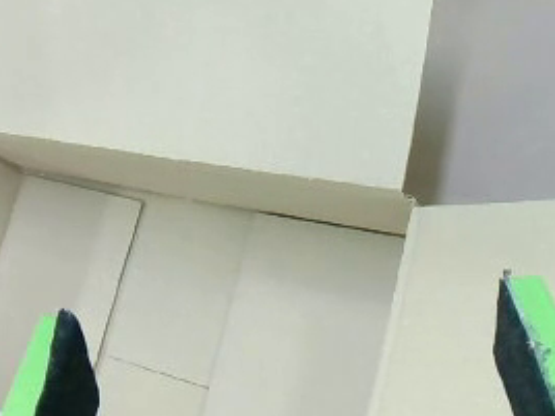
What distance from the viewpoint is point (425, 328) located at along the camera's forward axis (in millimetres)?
342

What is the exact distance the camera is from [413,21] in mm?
381

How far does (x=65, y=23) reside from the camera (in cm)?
47.5

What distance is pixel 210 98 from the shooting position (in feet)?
1.377

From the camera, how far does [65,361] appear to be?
12.9 centimetres

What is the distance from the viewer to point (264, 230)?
1.644ft

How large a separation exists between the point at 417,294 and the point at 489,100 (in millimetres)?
178

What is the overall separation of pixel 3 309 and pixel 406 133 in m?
0.366

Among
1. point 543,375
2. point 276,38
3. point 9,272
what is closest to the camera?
point 543,375

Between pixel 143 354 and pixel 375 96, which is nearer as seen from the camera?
pixel 375 96

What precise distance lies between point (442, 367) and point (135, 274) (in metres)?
0.270

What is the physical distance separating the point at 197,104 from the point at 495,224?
7.31 inches

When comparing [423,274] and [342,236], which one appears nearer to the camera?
[423,274]

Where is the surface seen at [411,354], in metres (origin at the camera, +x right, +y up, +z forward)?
(0.062, -0.070, 0.344)

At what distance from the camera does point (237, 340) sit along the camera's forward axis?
0.491 meters

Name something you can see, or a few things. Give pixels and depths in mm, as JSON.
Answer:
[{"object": "cardboard box", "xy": [199, 303], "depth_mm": 507}]

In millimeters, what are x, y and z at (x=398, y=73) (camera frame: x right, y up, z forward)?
(63, 69, 378)

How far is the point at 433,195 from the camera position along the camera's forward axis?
469mm
